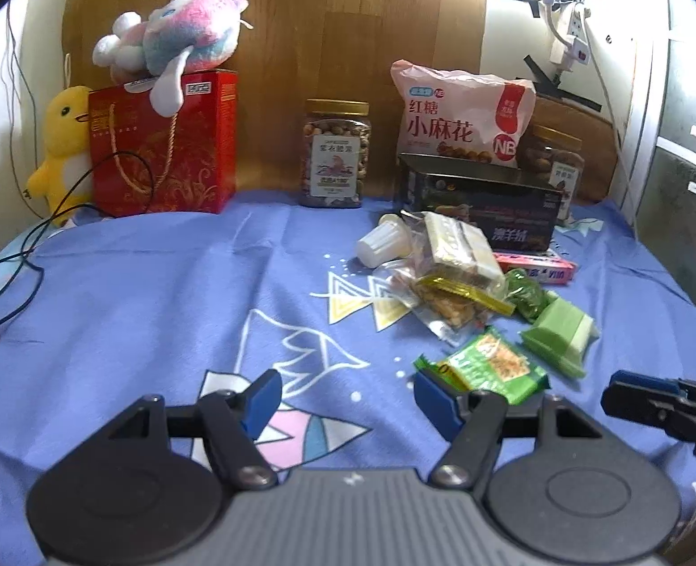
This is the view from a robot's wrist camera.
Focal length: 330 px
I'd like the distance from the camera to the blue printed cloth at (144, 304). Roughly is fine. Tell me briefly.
Estimated at 24 cm.
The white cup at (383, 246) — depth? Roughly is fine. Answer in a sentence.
That's 31 cm.
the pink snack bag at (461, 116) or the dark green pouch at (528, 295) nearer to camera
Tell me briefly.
Should be the dark green pouch.
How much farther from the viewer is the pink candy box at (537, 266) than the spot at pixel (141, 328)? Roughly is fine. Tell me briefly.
About 10 cm further away.
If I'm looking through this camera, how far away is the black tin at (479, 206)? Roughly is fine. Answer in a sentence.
It's 36 cm away.
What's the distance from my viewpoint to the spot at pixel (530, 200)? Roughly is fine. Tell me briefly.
About 36 cm.
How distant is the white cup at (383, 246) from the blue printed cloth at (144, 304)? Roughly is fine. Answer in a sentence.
I get 22 cm.
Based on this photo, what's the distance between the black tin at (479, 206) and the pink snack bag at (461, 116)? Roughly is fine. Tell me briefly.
About 18 cm apart.
